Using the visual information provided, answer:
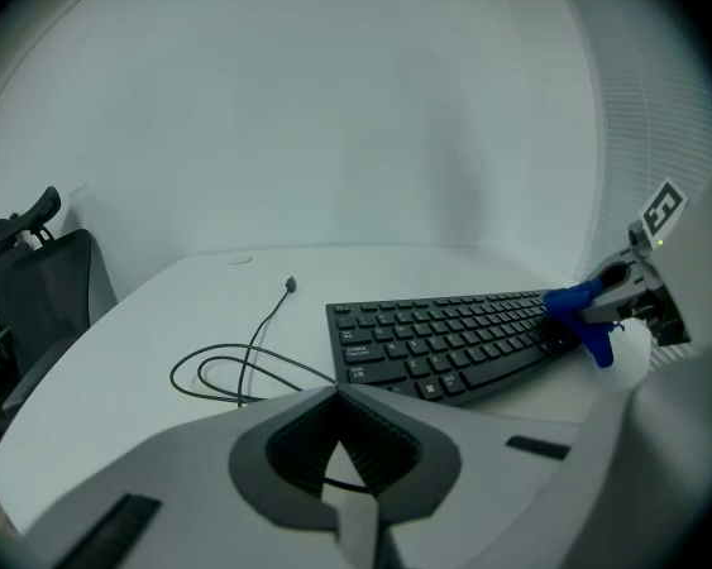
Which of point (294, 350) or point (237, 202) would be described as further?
point (237, 202)

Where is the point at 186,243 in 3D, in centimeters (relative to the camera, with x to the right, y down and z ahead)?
(-44.9, -11.5, 39.7)

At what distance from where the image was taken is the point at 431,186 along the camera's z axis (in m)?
0.493

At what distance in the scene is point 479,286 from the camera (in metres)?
0.316

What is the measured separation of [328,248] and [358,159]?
236 millimetres

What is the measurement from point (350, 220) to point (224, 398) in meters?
0.464

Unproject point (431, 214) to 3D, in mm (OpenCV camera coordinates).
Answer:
(222, -205, 528)

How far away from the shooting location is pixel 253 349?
0.524 ft

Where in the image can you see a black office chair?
[42,297]

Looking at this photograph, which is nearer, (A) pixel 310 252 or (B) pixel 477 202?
(A) pixel 310 252

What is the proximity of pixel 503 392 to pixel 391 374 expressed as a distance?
0.107 meters

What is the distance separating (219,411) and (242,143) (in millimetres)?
521

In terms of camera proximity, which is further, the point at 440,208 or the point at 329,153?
the point at 440,208

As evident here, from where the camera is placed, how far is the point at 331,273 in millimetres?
333

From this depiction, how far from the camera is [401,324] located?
0.170 m

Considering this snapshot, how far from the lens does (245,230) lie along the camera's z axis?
1.431 feet

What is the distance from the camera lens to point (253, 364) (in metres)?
0.140

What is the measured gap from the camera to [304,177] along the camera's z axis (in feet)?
1.378
